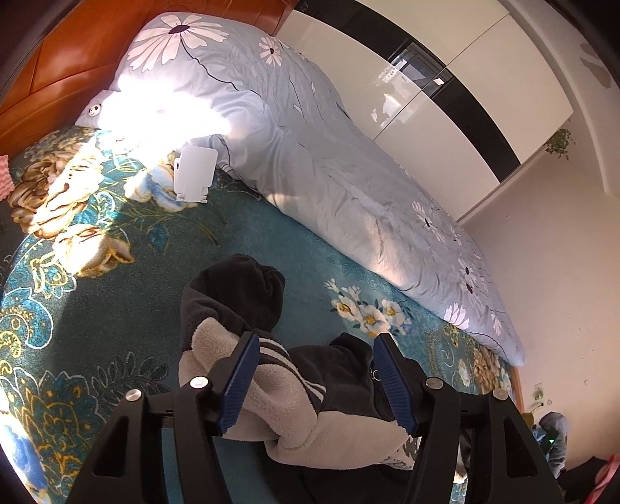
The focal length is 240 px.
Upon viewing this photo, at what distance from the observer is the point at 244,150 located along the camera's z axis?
386 millimetres

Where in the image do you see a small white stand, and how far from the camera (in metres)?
(195, 172), 0.345 metres

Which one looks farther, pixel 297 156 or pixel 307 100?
pixel 307 100

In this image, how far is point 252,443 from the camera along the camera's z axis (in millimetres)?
218

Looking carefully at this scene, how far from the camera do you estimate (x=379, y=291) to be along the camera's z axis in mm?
521

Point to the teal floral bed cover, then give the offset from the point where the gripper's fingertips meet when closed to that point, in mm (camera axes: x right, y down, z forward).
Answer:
(116,302), offset (-237, 2, 81)

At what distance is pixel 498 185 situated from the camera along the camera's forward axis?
59.04 inches

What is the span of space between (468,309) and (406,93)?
1.471 metres

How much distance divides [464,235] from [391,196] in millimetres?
912

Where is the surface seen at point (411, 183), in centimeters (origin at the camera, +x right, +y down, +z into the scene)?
(55.1, -49.8, 120.3)

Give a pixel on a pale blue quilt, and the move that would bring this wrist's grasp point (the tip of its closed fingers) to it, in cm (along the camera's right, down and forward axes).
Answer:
(310,155), offset (-0.7, -27.5, 31.8)

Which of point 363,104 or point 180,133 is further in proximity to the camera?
point 363,104

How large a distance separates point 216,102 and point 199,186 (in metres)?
0.170

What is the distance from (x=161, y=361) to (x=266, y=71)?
72.0 centimetres

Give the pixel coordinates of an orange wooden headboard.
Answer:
[58,70]

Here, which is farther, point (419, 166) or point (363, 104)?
point (419, 166)

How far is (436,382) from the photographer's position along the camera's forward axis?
7.3 centimetres

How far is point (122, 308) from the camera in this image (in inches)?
8.43

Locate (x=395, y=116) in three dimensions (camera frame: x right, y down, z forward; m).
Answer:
(0.577, -1.101, 1.354)

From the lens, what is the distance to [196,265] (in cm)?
30.9

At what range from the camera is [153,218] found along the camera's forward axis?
0.998 feet
